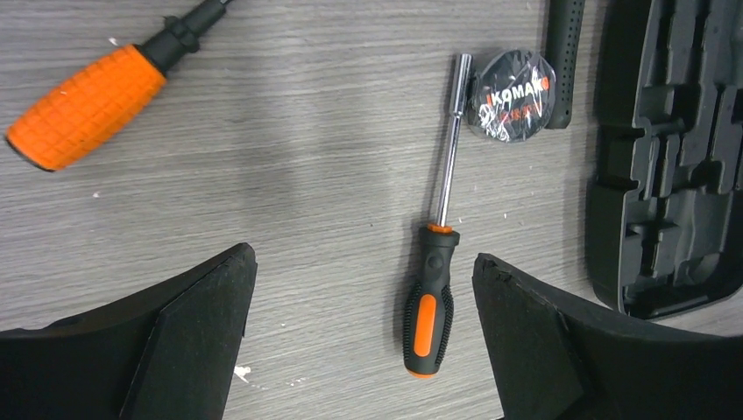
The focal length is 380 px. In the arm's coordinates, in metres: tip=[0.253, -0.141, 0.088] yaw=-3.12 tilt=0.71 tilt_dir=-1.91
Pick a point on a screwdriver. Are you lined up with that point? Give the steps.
Screwdriver: at (91, 105)
Where the gripper would land, going straight down: (326, 215)
Gap right in the image ~ -0.102 m
Gap up in the image ~ 0.059 m
Image right, in the arm's axes = (cos(yaw), sin(yaw)) = (cos(-3.12), sin(-3.12)) = (-1.000, -0.022)
Image up, in the arm's axes = (-sin(yaw), cos(yaw)) = (0.022, -1.000)
Move = gap right * image right + gap up * image up = -0.102 * (-1.000, -0.022) + 0.059 * (0.022, -1.000) = (0.103, -0.057) m
New position = tip + move = (0.253, -0.141) + (0.103, -0.057) = (0.356, -0.198) m
Length of the move = sqrt(0.103**2 + (-0.057)**2) = 0.118 m
Lined up (within 0.02 m)? 0.118 >= 0.02, so no
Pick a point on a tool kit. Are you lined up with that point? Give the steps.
Tool kit: at (664, 225)
Where the gripper would land, going straight down: (326, 215)
Gap right in the image ~ 0.246 m
Gap up in the image ~ -0.017 m
Image right, in the arm's axes = (cos(yaw), sin(yaw)) = (cos(-3.12), sin(-3.12)) = (-1.000, -0.022)
Image up, in the arm's axes = (-sin(yaw), cos(yaw)) = (0.022, -1.000)
Move = gap right * image right + gap up * image up = 0.246 * (-1.000, -0.022) + (-0.017) * (0.022, -1.000) = (-0.246, 0.012) m
New position = tip + move = (0.253, -0.141) + (-0.246, 0.012) = (0.007, -0.129) m
Length of the move = sqrt((-0.246)**2 + 0.012**2) = 0.246 m
Lined up (within 0.02 m)? 0.246 >= 0.02, so no
